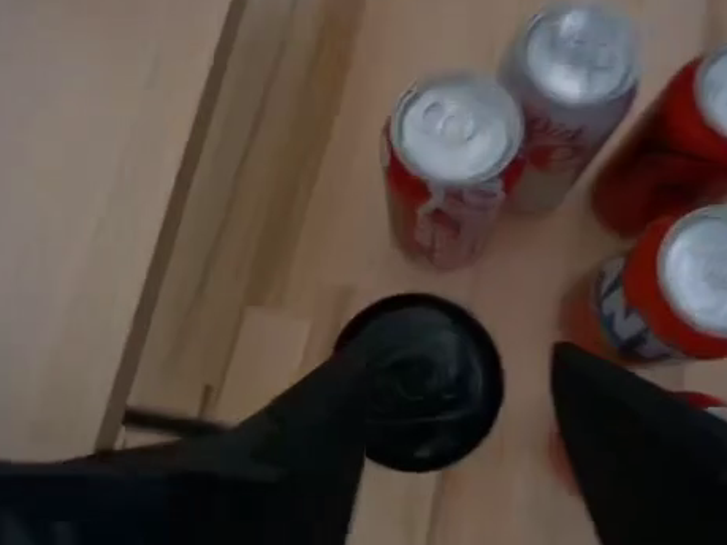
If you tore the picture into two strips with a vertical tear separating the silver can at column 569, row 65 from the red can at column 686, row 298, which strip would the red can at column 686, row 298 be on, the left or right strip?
right

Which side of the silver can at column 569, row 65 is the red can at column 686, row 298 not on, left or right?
left

